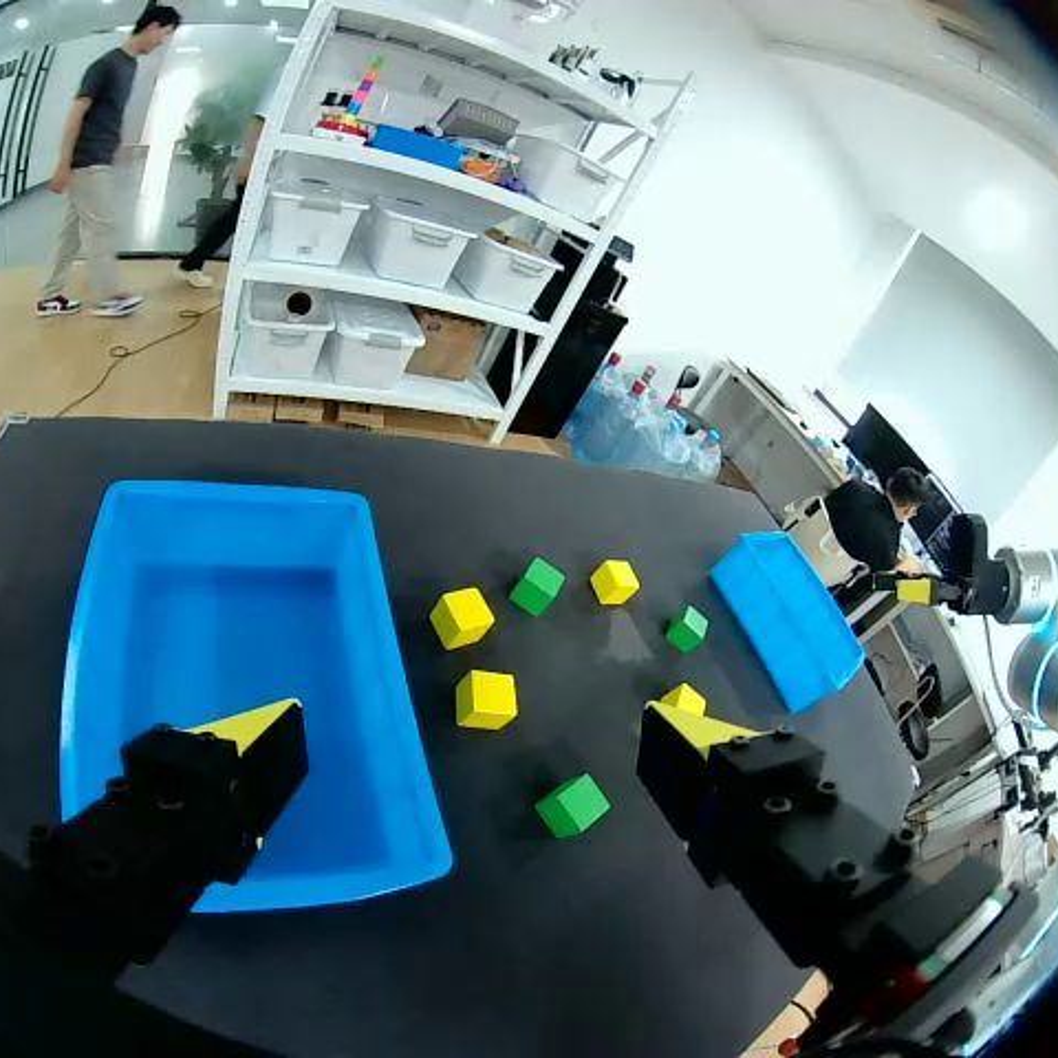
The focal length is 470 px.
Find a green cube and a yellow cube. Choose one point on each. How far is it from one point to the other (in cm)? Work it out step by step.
Green cube: pixel (574, 805), depth ≈ 24.8 cm
Yellow cube: pixel (461, 616), depth ≈ 31.6 cm
Gap across the image ≈ 13.2 cm
Depth gap = 31.6 - 24.8 = 6.8 cm
Straight-line distance = sqrt(gap across the image^2 + depth gap^2) = sqrt(13.2^2 + 6.8^2) = 14.8 cm
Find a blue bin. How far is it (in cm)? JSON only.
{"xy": [805, 640], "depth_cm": 41.6}
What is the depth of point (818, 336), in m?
2.519
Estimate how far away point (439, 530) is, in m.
0.403
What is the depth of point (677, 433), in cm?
182.7
